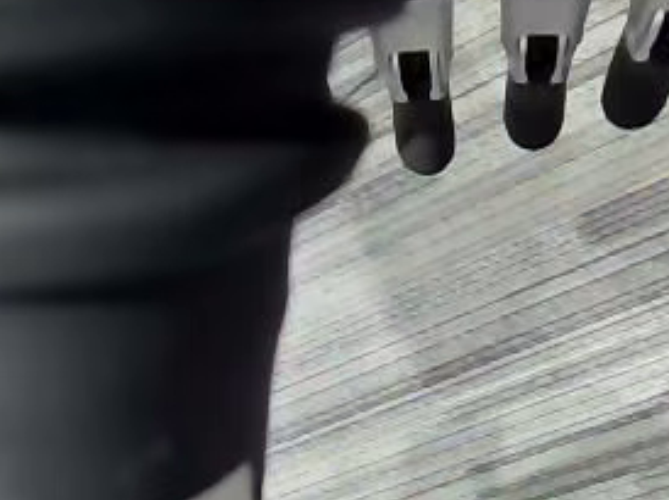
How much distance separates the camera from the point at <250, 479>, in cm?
approx. 7.1 centimeters
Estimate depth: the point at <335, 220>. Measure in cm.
approx. 74.1 centimeters
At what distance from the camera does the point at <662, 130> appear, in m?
approx. 0.606 meters
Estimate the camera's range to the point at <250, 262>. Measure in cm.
approx. 6.2 centimeters
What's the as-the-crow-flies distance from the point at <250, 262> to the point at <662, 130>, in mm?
approx. 623 millimeters
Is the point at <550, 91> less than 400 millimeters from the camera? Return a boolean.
true
